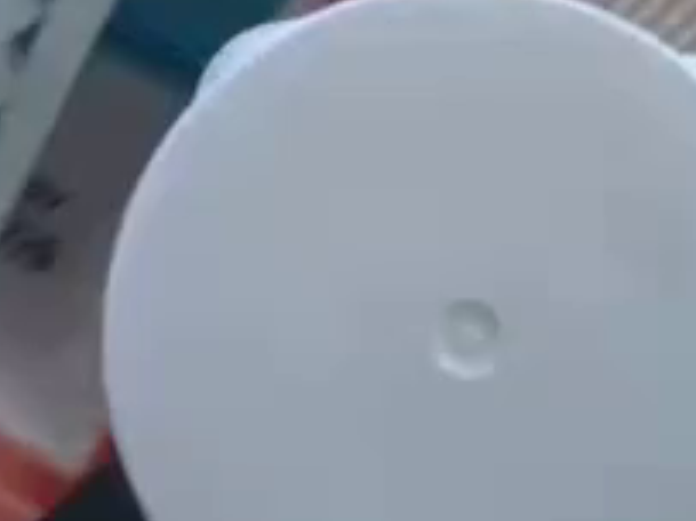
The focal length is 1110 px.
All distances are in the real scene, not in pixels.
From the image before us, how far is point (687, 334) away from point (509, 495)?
1.4 cm

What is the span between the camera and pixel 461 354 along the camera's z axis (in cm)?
6.6

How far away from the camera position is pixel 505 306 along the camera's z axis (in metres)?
0.066

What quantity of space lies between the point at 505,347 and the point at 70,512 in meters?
0.036

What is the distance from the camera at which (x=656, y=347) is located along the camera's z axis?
0.218 ft

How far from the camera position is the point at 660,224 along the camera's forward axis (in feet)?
0.218

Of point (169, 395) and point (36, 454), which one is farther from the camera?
point (36, 454)

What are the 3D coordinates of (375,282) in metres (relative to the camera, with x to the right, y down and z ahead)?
(0.002, 0.001, 0.066)

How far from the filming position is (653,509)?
66mm

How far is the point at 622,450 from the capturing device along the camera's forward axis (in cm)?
6.6

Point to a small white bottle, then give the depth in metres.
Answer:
(464, 341), 0.066 metres

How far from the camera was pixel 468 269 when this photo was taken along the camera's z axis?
66 mm

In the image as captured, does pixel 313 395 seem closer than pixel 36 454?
Yes

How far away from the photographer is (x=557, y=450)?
2.59 inches

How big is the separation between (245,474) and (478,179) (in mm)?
22

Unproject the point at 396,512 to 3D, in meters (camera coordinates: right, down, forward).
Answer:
(0.003, 0.015, 0.065)
